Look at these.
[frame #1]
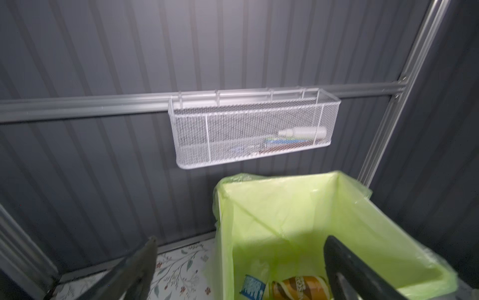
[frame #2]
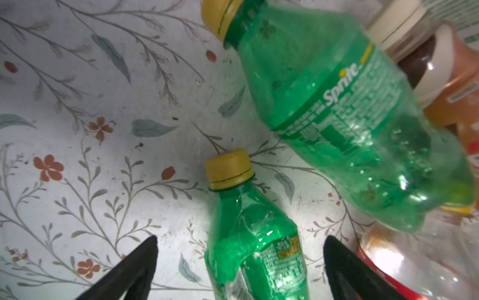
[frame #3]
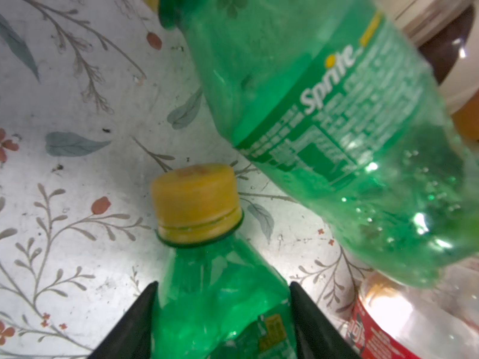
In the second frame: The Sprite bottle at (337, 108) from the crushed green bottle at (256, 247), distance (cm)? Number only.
8.0

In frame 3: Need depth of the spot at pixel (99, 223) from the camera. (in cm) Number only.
10.5

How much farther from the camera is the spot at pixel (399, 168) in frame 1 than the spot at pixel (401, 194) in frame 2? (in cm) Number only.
57.5

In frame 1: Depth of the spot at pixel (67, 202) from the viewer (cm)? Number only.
42.7

